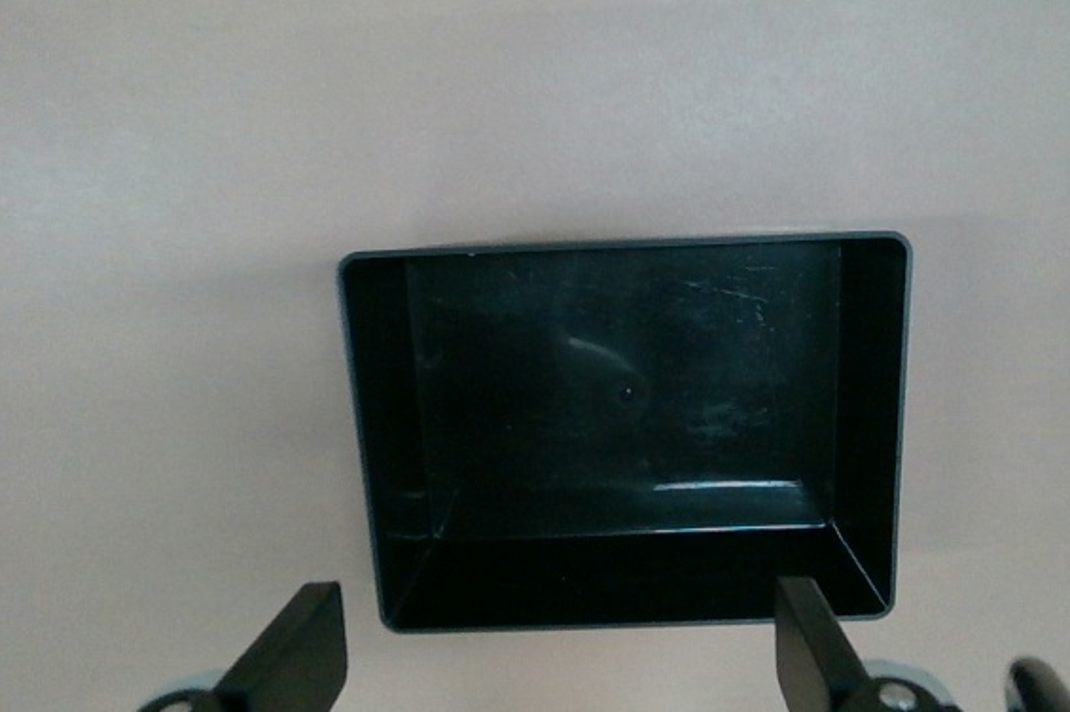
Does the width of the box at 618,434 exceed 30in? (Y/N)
N
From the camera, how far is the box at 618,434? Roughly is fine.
54cm
